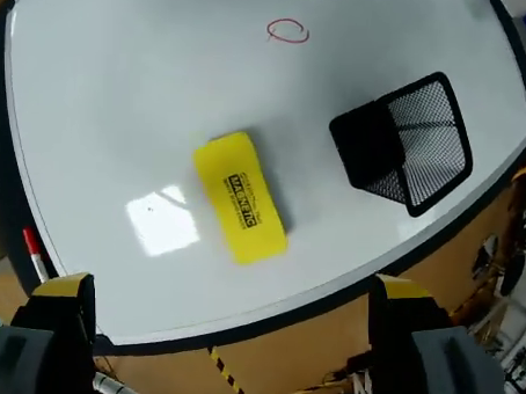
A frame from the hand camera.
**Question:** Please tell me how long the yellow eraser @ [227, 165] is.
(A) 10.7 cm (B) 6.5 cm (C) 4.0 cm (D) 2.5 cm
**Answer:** A

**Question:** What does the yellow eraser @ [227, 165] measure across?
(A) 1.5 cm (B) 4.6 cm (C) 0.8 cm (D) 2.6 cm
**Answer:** B

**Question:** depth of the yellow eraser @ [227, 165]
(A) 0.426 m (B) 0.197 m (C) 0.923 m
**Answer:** B

